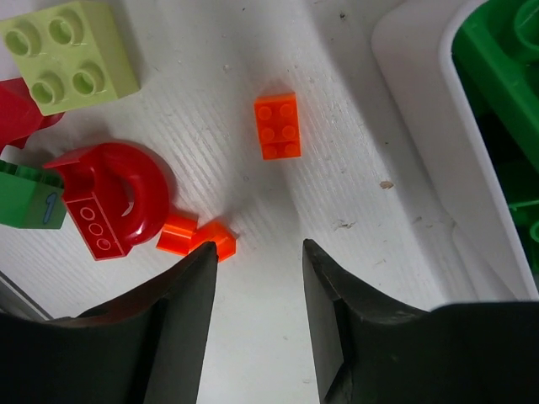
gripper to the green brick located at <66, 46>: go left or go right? Left
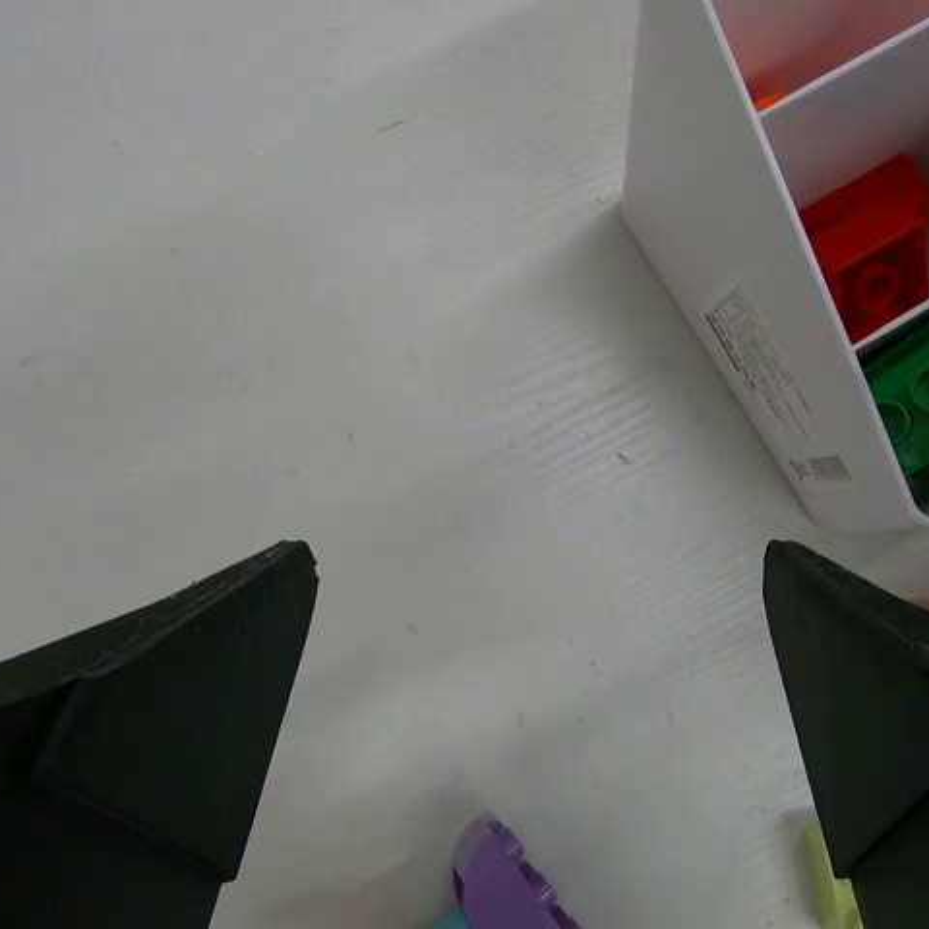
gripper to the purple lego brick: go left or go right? Left
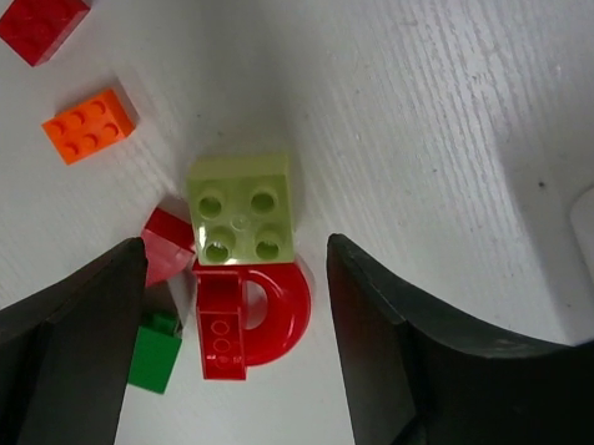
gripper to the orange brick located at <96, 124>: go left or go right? Left
